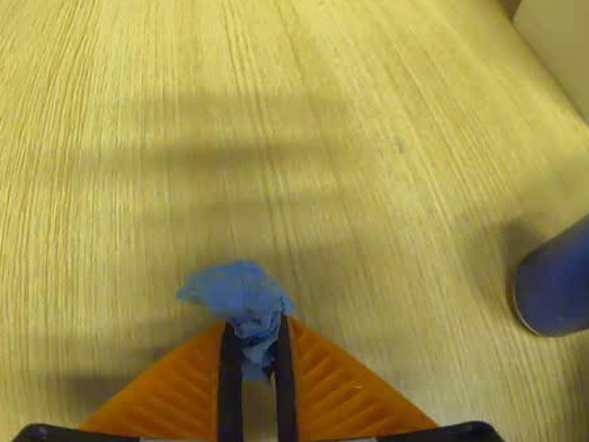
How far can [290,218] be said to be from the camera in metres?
0.210

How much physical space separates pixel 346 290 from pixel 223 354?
0.280 ft

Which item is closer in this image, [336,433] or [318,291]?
[336,433]

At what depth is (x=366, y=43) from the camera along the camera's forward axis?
276 millimetres

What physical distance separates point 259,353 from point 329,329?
0.061 m

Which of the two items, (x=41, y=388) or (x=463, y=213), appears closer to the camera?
(x=41, y=388)

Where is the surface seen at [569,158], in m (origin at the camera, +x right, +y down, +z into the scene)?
(0.195, -0.040, 0.248)

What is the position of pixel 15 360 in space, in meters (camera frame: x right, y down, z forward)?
(-0.130, 0.084, 0.161)

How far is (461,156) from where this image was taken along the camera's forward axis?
238 mm

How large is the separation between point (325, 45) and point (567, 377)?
11.37 inches

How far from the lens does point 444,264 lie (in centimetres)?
20.6

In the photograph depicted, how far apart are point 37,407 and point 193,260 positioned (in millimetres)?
116

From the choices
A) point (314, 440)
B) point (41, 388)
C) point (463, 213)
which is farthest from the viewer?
point (463, 213)

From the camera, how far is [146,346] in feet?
0.576

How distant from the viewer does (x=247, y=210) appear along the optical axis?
21.0 cm

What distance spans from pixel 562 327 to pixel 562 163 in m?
0.136

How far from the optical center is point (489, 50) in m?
0.291

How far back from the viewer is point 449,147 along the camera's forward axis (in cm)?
24.0

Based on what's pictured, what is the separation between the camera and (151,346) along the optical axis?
6.93 inches

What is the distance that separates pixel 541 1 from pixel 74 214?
38.8 cm

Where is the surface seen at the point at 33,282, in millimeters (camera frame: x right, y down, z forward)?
(-127, 41, 179)

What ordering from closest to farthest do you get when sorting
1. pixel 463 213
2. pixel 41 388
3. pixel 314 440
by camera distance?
pixel 314 440
pixel 41 388
pixel 463 213

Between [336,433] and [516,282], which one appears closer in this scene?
[336,433]
